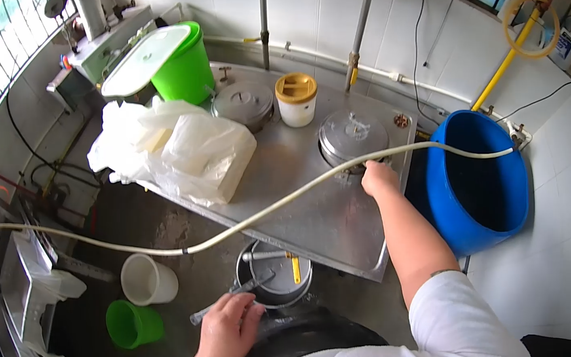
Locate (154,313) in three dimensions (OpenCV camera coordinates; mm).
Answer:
(-849, 803, 1227)

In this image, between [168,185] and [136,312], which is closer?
[168,185]

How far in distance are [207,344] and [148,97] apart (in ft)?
4.376

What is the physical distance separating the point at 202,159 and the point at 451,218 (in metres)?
0.854

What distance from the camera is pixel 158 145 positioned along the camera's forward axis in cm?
82.1

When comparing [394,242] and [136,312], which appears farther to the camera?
[136,312]

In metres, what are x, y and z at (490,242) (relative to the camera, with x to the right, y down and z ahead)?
(0.808, 0.244, 0.717)

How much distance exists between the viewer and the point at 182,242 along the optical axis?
1.596 metres

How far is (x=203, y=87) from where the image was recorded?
0.897 metres

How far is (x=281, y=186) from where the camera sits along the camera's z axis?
0.819 m

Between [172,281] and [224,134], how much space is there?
1.078 m

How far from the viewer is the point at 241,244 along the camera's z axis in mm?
1521

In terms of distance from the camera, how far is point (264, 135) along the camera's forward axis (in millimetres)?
926

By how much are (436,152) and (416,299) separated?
0.691m

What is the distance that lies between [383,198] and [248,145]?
0.482 meters

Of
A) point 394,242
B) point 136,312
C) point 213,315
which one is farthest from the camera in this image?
point 136,312

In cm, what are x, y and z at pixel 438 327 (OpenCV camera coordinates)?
(17.2, 17.0, 20.8)

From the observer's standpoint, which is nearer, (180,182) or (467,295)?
(467,295)

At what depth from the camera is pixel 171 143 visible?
71.7 cm

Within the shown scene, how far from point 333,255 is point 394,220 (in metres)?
0.305

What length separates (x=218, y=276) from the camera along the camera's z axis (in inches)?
59.35

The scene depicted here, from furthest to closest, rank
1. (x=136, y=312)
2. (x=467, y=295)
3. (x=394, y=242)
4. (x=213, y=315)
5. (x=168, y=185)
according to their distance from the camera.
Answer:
(x=136, y=312) → (x=168, y=185) → (x=394, y=242) → (x=213, y=315) → (x=467, y=295)

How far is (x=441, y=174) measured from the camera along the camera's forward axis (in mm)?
733
